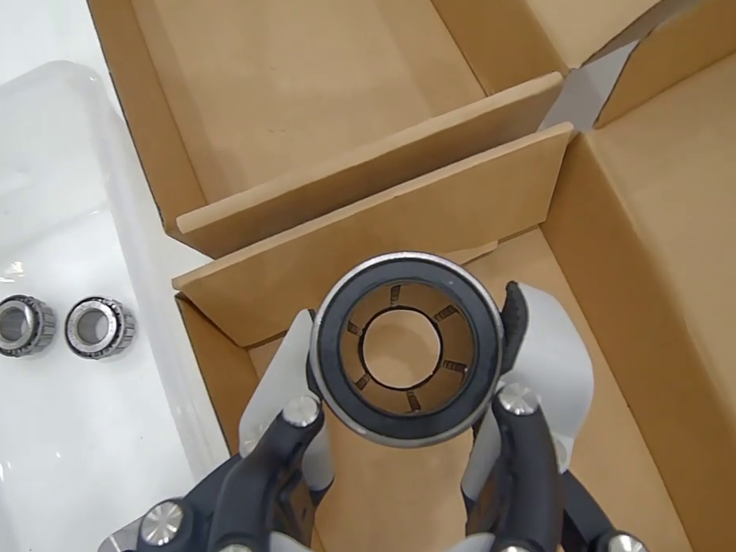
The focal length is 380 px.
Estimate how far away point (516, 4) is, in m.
0.193
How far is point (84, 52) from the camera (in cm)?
26.3
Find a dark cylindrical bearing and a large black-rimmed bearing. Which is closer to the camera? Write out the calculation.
Dark cylindrical bearing: at (21, 324), depth ≈ 23.0 cm
Large black-rimmed bearing: at (435, 409), depth ≈ 10.3 cm
Compare the depths: 10.3 < 23.0
Closer: large black-rimmed bearing
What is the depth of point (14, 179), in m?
0.197
